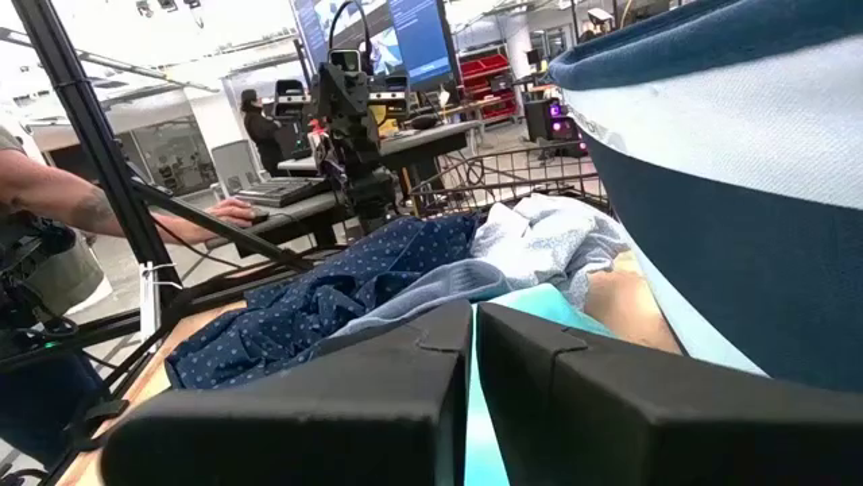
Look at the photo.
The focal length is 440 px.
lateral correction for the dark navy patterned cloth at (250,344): Left
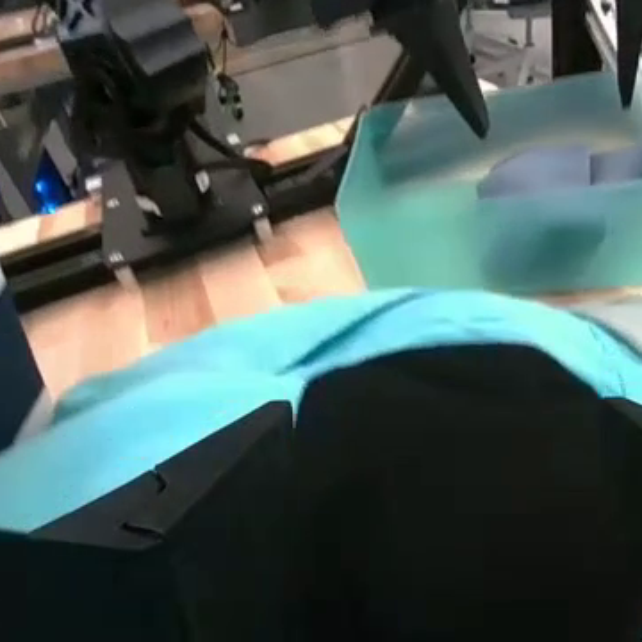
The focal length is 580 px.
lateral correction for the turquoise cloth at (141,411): Left
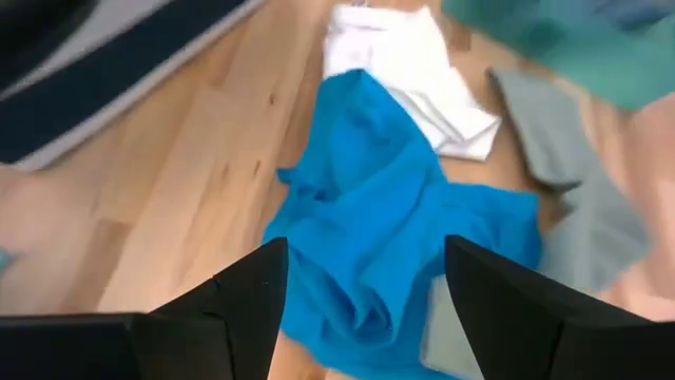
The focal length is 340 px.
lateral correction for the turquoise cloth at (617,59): Right
